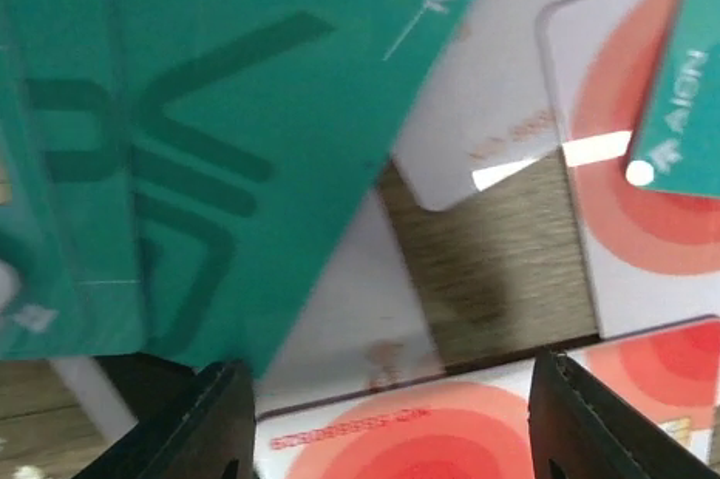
Using the white credit card near x=481, y=122 as the anchor, which vertical direction in the image is the red circle near x=666, y=234? Answer up or down.
down

Which way, left or right, should the red circle near x=666, y=234 be dragged across the image to reach the white credit card near x=481, y=122?
left

Would the fingertips end up beyond the red circle near x=666, y=234 if the gripper moved forward exactly 30 millimeters? (yes/no)
yes

